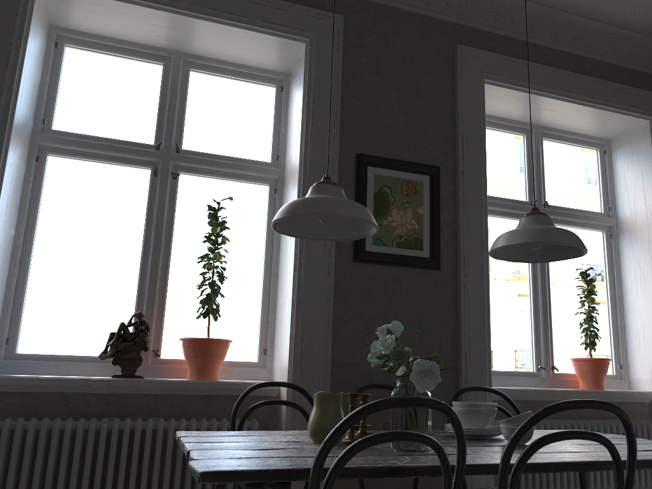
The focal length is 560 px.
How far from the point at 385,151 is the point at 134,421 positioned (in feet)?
6.25

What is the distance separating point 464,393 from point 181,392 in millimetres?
1418

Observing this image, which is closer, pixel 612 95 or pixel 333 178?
pixel 333 178

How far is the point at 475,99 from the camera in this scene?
3.47 metres

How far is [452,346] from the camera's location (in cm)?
310

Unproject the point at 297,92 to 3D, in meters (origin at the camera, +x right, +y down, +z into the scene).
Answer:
(-0.30, -0.88, 3.24)

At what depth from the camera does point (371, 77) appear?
3.28 meters

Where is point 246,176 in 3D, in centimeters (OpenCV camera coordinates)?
(-61, -40, 331)

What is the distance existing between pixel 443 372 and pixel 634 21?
2676mm

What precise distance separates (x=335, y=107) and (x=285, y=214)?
1.43 m

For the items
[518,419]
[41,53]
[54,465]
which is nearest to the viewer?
[518,419]

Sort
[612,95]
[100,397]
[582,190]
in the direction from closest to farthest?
[100,397] < [612,95] < [582,190]

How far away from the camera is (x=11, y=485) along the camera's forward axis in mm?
2394

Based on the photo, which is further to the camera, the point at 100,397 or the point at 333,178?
the point at 333,178

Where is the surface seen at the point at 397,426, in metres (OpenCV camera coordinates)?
(0.15, 0.57, 1.76)

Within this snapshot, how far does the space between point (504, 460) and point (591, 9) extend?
3259 millimetres

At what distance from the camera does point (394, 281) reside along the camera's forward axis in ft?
10.1

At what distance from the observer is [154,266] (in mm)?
3012

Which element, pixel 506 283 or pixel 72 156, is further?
pixel 506 283

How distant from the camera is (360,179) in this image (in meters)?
3.10

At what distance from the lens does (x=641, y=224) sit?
3.95 meters

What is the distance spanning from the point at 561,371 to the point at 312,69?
6.49m

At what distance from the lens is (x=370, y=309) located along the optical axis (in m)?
2.99
